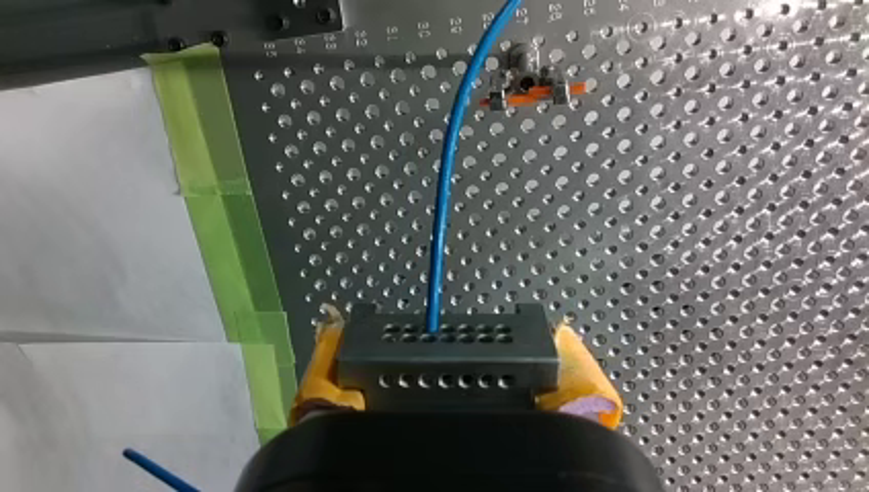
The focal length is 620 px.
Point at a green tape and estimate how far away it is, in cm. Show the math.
Location: (220, 206)
Edges: (198, 249), (262, 231)
Size in pixels = √((262 − 198)² + (249 − 231)²) = 66 px
Physical size ≈ 5.1 cm
Distance = focal length × physical size ÷ size in pixels = 620 × 5.1 ÷ 66 = 47.9 cm
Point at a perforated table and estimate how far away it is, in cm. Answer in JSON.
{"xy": [718, 255], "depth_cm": 42.1}
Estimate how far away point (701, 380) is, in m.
0.46
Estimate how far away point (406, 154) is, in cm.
41.4
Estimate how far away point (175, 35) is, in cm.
40.0
